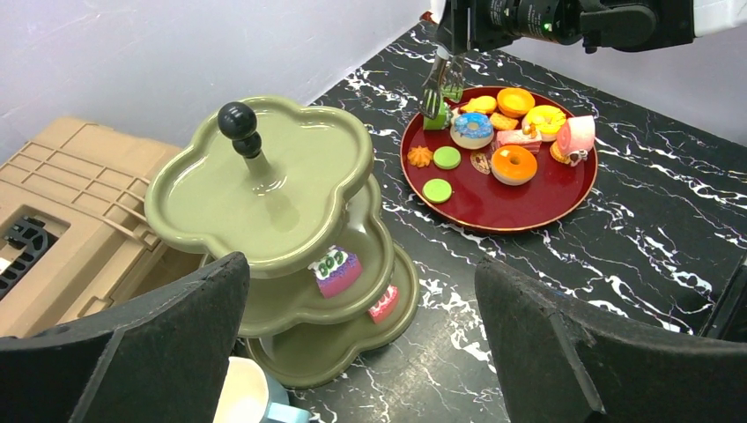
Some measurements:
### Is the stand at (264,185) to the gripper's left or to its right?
Left.

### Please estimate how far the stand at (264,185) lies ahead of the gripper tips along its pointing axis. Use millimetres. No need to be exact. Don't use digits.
One hundred fifty-five millimetres.

